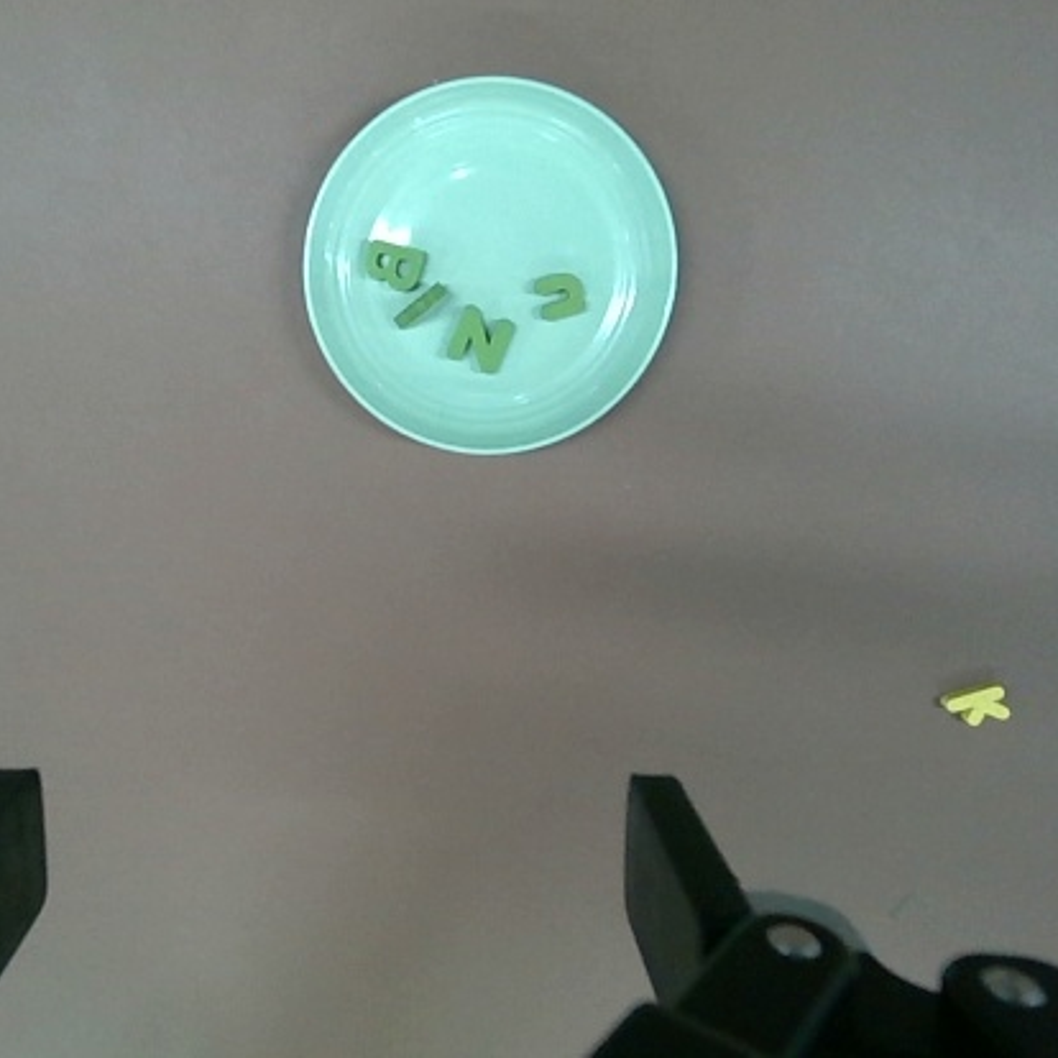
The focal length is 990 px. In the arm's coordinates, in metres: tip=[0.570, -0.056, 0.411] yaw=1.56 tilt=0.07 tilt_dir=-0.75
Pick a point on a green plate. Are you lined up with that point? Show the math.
Green plate: at (499, 182)
Spot straight below the gripper: (410, 464)
Offset right in the image ≈ 0.051 m
Offset up in the image ≈ 0.158 m
Image right, in the arm's axes = (cos(yaw), sin(yaw)) = (cos(1.56), sin(1.56)) = (0.011, 1.000)
Image up, in the arm's axes = (-sin(yaw), cos(yaw)) = (-1.000, 0.011)
Move = offset right × image right + offset up × image up = 0.051 × (0.011, 1.000) + 0.158 × (-1.000, 0.011) = (-0.157, 0.053) m
Target = tip + move = (0.570, -0.056) + (-0.157, 0.053) = (0.413, -0.003) m
Length of the move = √((-0.157)² + 0.053²) = 0.166 m
Lined up (within 0.02 m)? 0.166 ≥ 0.02, so no
